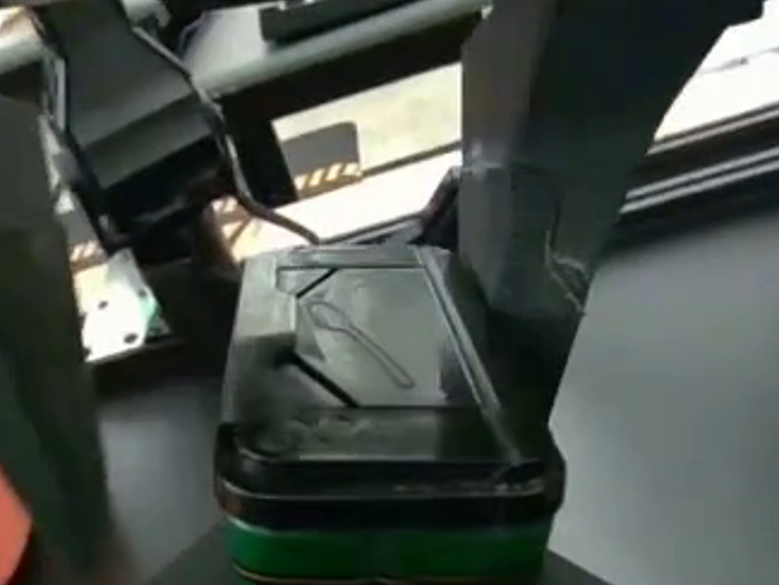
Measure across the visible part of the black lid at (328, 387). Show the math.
True size ≈ 3.0 cm
Opposite edges: (226, 387), (516, 387)
Size in the image = 516 − 226 = 290 px
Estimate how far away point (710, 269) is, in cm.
37.0
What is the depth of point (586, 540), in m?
0.281
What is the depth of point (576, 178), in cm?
8.7
